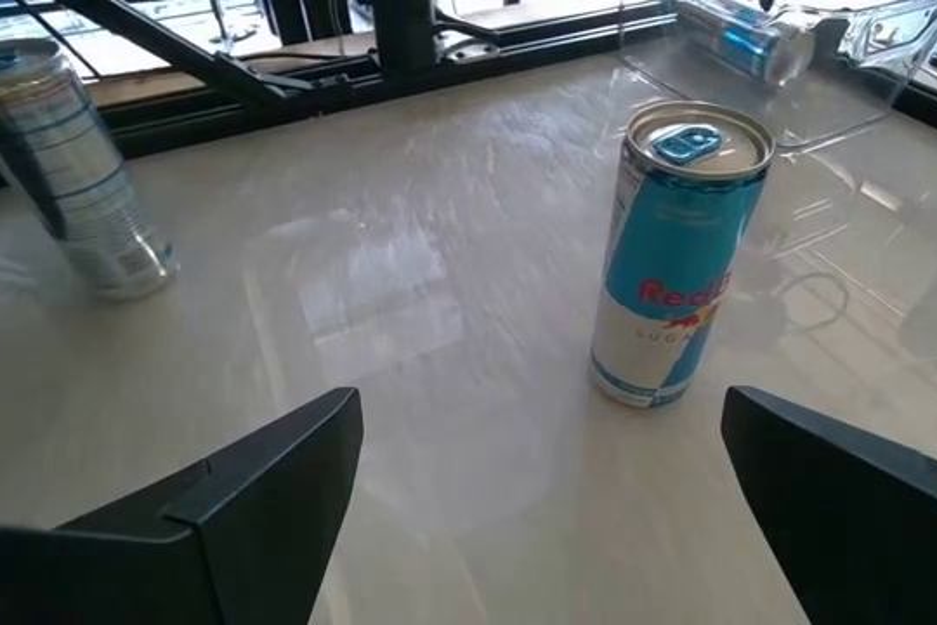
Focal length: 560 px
Q: Seen from the wrist camera, if the gripper carried a box over to the silver can at x=9, y=84, which way would the gripper move, left or right?
A: right B: left
A: B
Q: If the blue can at x=700, y=148 got shoved away from the silver can at x=9, y=84, would it move to the right from the camera's view?
A: no B: yes
A: B
